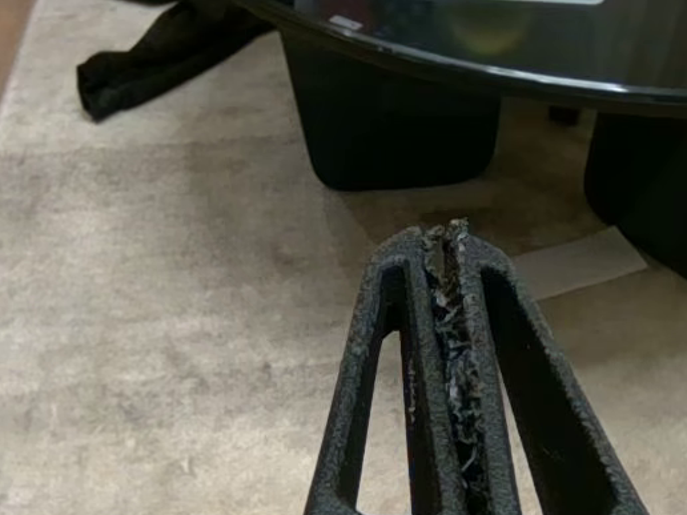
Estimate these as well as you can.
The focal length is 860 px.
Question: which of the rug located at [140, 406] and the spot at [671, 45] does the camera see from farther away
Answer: rug located at [140, 406]

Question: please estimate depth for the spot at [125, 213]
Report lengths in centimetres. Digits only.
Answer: 112.1

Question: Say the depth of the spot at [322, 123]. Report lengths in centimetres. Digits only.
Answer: 106.9

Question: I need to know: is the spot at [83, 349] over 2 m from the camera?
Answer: no

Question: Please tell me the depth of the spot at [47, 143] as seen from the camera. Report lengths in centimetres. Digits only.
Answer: 123.2

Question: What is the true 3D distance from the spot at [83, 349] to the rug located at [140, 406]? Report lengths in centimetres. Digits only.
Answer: 10.8

